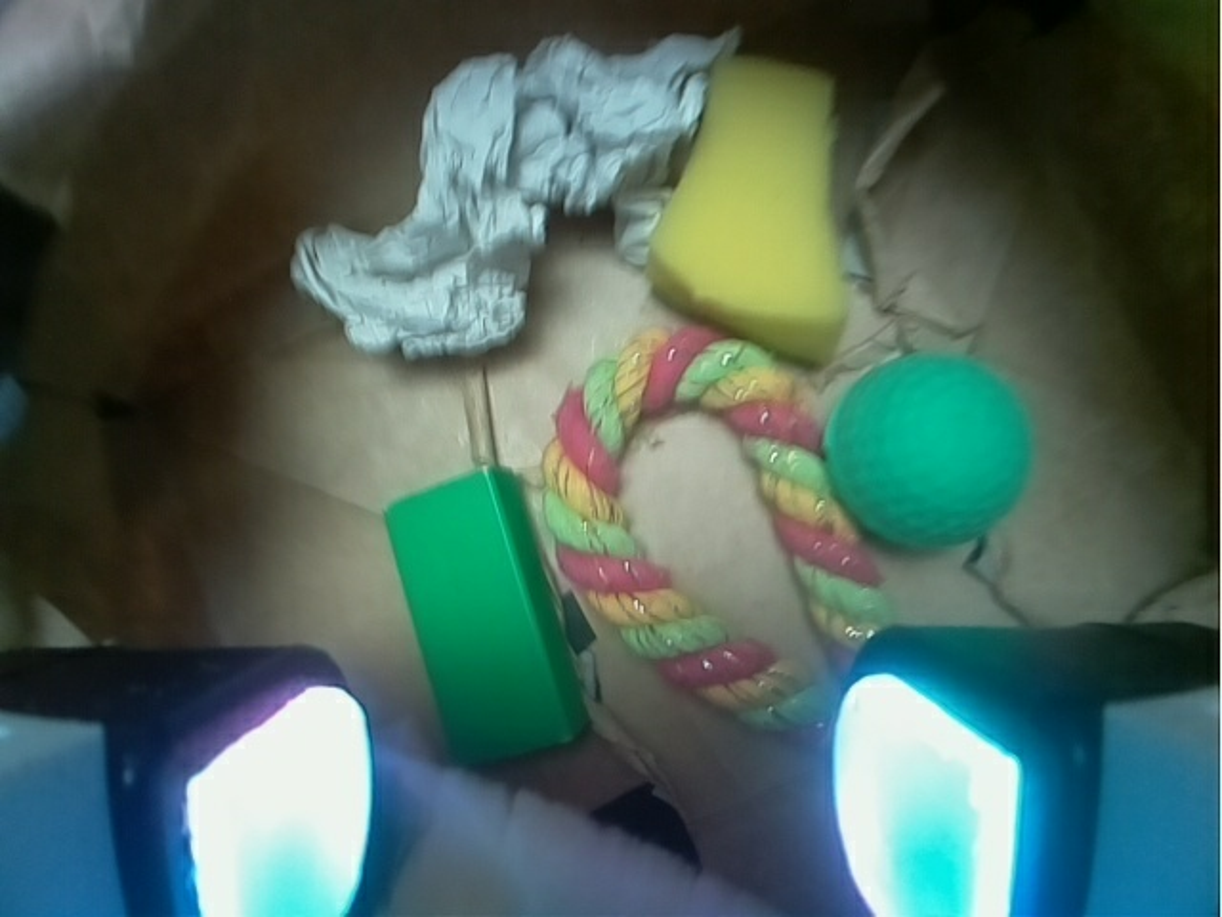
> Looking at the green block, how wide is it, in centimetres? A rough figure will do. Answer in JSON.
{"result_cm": 3}
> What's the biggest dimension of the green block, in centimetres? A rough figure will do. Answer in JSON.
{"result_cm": 6}
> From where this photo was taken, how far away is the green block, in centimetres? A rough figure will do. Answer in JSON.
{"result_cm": 14}
